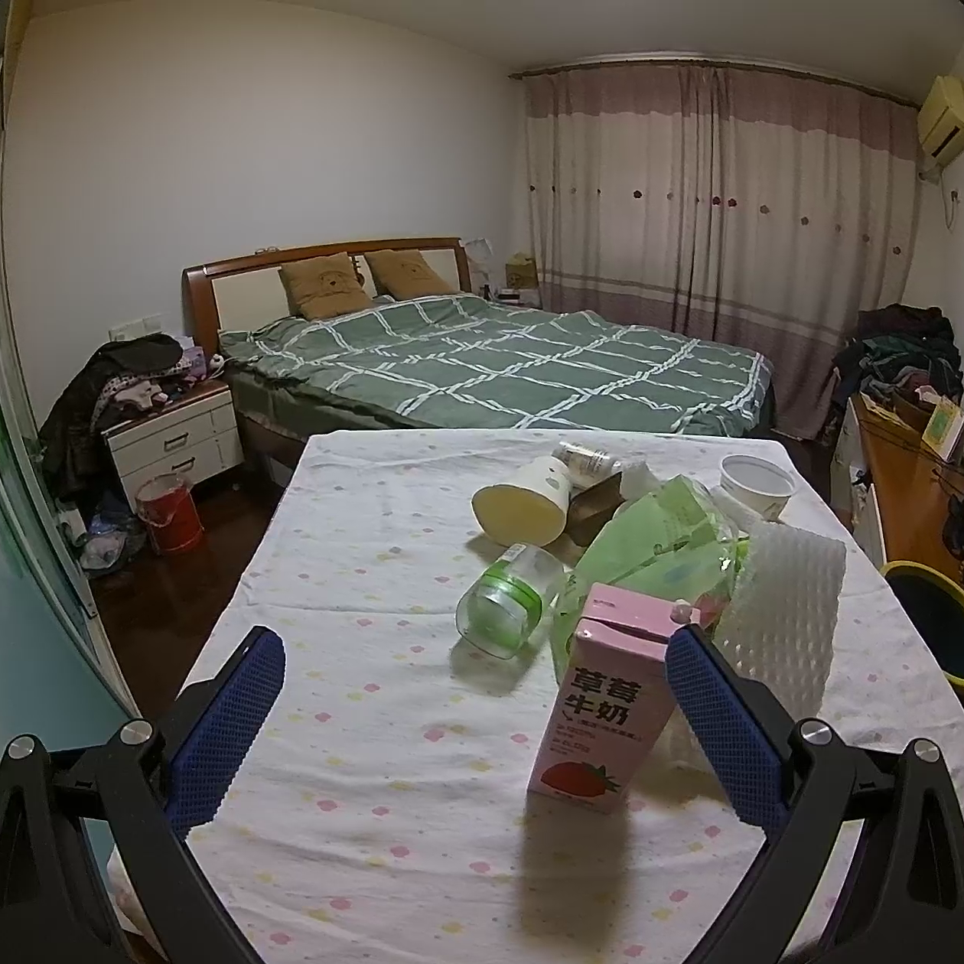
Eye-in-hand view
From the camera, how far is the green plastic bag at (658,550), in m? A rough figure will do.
Around 0.27 m

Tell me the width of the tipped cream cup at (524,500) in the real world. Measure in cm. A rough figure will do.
Around 9 cm

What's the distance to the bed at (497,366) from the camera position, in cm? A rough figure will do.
Around 159 cm

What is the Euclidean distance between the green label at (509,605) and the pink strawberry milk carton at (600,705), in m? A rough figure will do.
Around 0.12 m

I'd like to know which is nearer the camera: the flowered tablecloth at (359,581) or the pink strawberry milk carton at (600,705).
The pink strawberry milk carton

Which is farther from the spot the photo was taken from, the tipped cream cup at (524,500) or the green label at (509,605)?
The tipped cream cup

